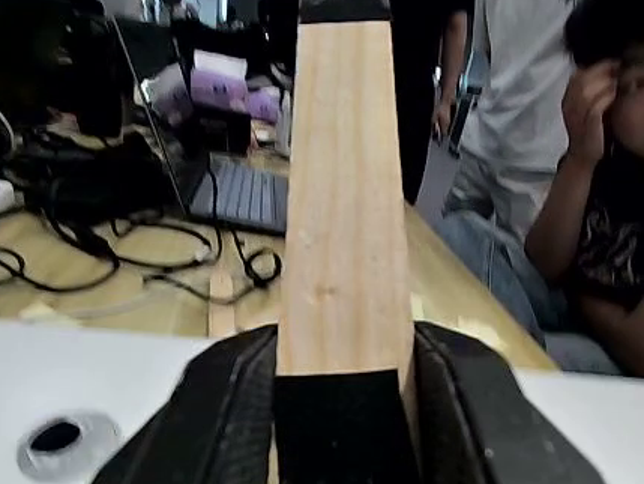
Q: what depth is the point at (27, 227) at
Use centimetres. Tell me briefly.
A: Its depth is about 46.8 cm.
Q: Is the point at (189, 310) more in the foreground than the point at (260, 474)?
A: no
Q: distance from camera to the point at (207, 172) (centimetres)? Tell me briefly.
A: The point at (207, 172) sits about 69.5 cm away.
